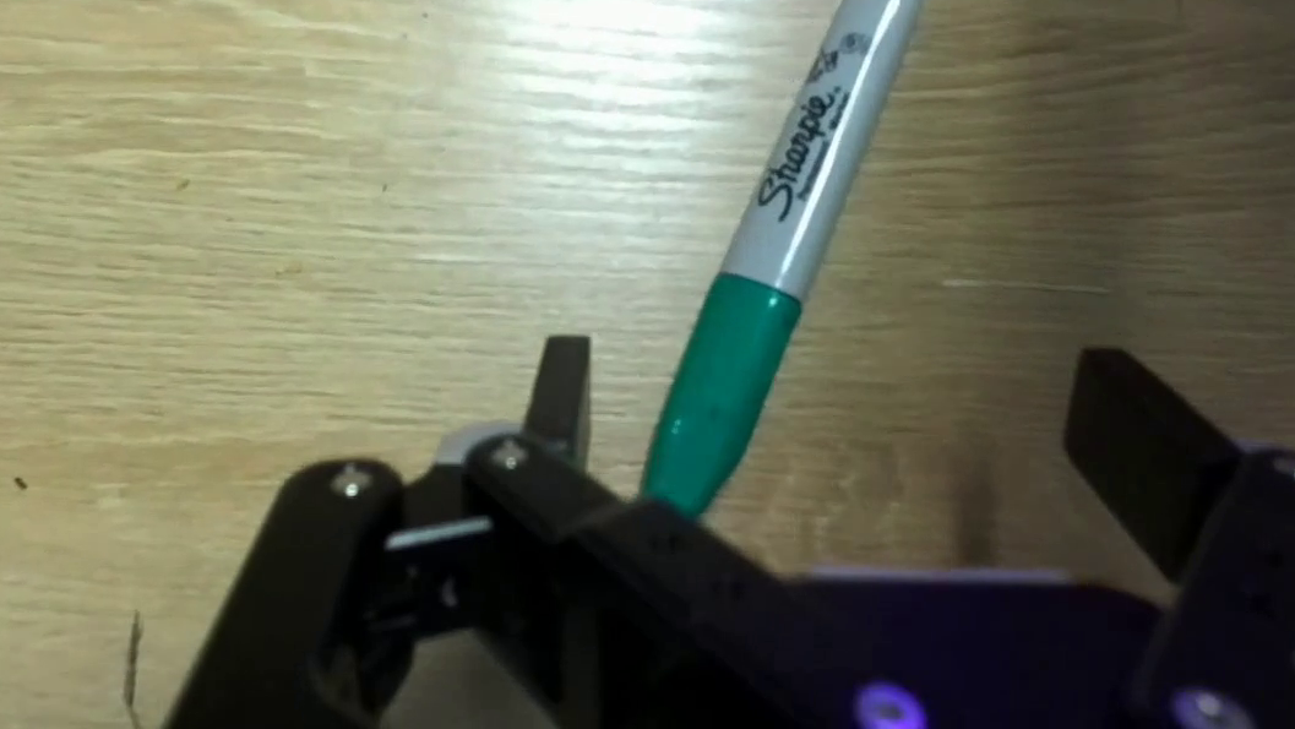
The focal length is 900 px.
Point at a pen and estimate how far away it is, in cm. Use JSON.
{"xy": [749, 316], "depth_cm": 18.9}
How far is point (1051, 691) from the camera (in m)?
0.08
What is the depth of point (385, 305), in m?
0.20
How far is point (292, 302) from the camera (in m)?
0.20
